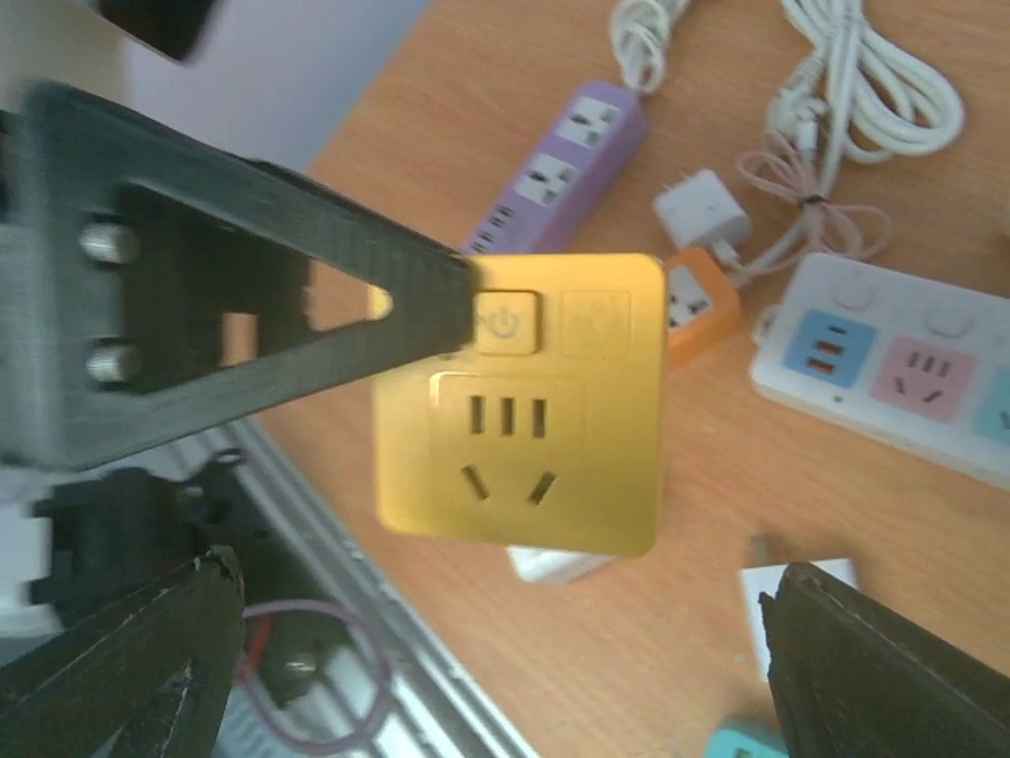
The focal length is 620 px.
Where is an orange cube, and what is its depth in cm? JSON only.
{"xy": [699, 297], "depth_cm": 34.5}
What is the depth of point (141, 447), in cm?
11.4
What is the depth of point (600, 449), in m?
0.118
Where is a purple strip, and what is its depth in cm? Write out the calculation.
Pixel: (561, 174)
Edge pixels: (532, 157), (595, 204)
Size in pixels = √((595 - 532)² + (204 - 157)²) = 79 px
True size ≈ 5.5 cm
Distance from the camera = focal length × true size / size in pixels = 620 × 5.5 / 79 = 43.2 cm
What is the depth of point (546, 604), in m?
0.360
